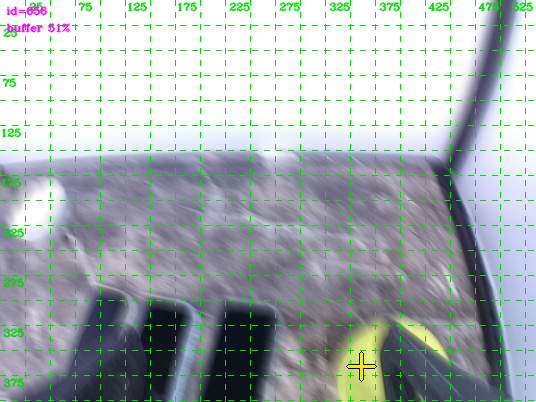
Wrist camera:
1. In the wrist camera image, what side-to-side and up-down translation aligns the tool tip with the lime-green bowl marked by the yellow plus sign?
9.9cm to the right, 16.2cm down
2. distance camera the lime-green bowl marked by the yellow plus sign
23.9cm
